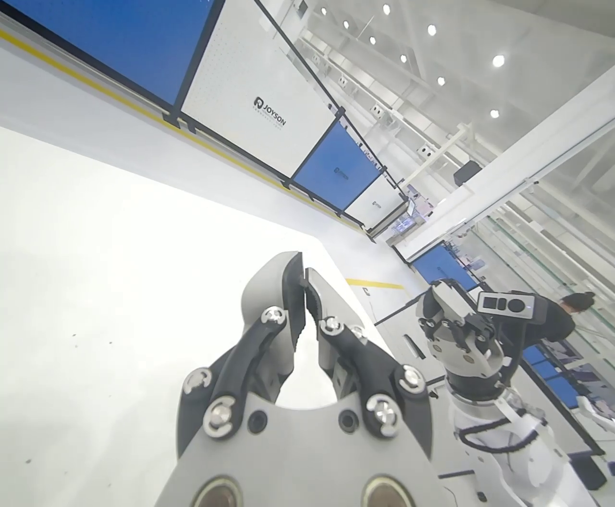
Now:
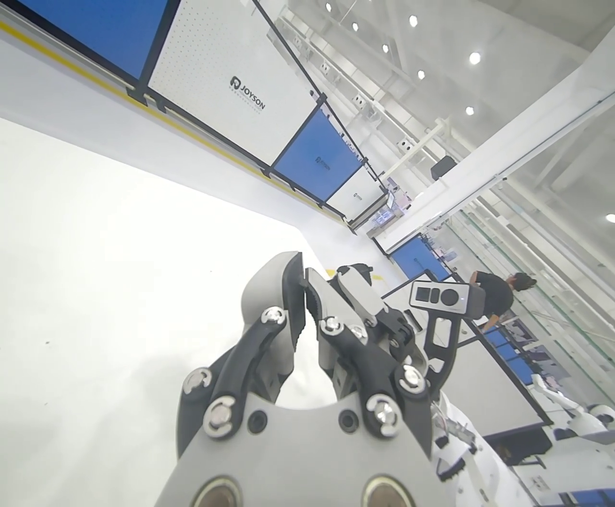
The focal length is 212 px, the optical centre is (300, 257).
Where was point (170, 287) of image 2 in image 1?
[209, 296]
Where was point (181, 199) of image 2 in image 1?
[215, 215]
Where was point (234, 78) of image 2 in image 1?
[258, 99]
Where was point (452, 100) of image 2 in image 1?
[474, 104]
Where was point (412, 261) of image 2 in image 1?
[436, 269]
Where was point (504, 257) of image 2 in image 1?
[539, 265]
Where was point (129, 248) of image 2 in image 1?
[175, 261]
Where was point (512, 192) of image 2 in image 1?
[546, 196]
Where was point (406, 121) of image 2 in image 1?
[426, 127]
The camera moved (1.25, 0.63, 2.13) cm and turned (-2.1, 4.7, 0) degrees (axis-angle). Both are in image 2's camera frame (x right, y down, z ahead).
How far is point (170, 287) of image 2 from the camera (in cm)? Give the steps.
Same point in image 1: (209, 296)
Lens distortion: small
Corrected for the turn = (209, 296) rotated by (2.1, -4.7, 0) degrees = (188, 289)
Parallax in x = 188 − 170 = 18 px
Pixels from centre = 188 − 300 = -112 px
Depth = (focal length × move right − pixels from centre × move ahead) / parallax = (212 × 1.25 − (-112) × 2.13) / 18 = (265 − (-238.56)) / 18 = 503.56 / 18 = 28.0 cm
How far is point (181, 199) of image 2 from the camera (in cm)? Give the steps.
Same point in image 1: (215, 215)
Lens distortion: small
Corrected for the turn = (215, 215) rotated by (2.1, -4.7, 0) degrees = (193, 205)
Parallax in x = 193 − 181 = 12 px
Pixels from centre = 193 − 300 = -107 px
Depth = (focal length × move right − pixels from centre × move ahead) / parallax = (212 × 1.25 − (-107) × 2.13) / 12 = (265 − (-227.91)) / 12 = 492.91 / 12 = 41.1 cm
